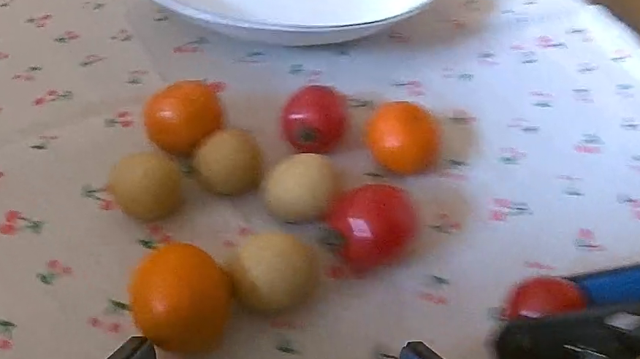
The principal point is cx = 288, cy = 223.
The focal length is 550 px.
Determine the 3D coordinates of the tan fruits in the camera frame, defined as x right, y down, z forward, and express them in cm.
(-0.2, 1.4, 17.5)
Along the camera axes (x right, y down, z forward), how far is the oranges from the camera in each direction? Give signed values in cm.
(-3.1, 2.1, 16.4)
